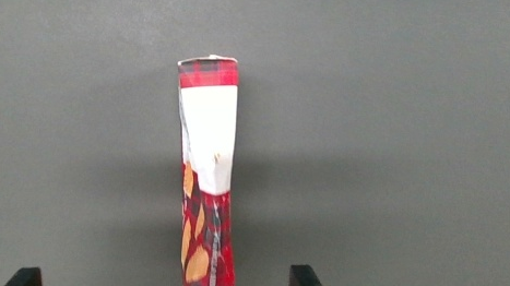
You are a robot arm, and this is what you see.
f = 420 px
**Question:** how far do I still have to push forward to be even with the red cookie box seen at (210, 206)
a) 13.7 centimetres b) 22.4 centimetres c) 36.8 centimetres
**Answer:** a)

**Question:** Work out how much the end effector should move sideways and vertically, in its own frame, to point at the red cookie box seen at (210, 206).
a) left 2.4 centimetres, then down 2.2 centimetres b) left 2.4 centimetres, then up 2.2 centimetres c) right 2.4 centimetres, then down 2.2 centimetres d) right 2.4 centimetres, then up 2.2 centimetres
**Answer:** c)

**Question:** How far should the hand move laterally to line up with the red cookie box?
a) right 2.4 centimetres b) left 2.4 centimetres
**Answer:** a)

